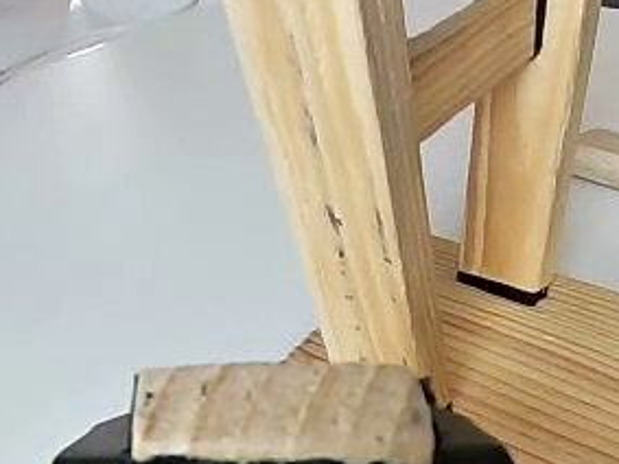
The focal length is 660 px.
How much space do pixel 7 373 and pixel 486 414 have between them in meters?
0.203

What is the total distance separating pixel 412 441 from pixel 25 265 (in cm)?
32.9

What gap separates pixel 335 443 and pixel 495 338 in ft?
0.659

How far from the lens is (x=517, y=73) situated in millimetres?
247

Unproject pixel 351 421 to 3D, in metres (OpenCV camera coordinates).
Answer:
(0.005, 0.020, 0.070)

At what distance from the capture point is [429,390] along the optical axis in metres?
0.080

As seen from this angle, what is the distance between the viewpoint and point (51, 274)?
1.134ft

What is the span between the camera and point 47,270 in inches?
13.76

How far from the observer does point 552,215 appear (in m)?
0.262

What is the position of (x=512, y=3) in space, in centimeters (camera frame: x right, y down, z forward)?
(6.1, -6.6, 22.5)

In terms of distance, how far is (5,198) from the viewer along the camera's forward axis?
41.6cm

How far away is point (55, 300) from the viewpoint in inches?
12.85

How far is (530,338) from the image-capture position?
10.09 inches

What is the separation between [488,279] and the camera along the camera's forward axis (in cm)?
28.1

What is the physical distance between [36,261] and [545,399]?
0.266 meters

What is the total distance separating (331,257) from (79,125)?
1.234 ft

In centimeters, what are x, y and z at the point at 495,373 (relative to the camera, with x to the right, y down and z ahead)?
(6.7, 5.1, 23.9)

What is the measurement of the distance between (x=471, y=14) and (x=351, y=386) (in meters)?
0.165
